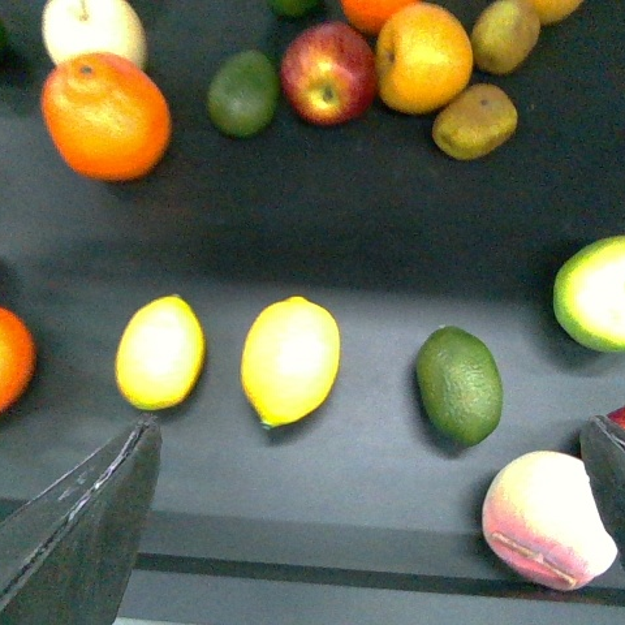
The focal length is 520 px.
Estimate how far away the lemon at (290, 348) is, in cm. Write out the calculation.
Actual size ≈ 8.2 cm
Opposite edges: (290, 297), (290, 422)
Size in the image = 422 - 297 = 125 px
Depth = focal length · actual size / size in the image = 520 · 8.2 / 125 = 34.1 cm
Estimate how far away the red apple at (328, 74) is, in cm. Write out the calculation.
Actual size ≈ 7.8 cm
Opposite edges: (313, 26), (344, 121)
Size in the image = √((344 - 313)² + (121 - 26)²) = 100 px
Depth = focal length · actual size / size in the image = 520 · 7.8 / 100 = 40.6 cm
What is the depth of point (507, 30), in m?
0.42
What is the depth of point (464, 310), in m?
0.38
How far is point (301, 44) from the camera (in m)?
0.41
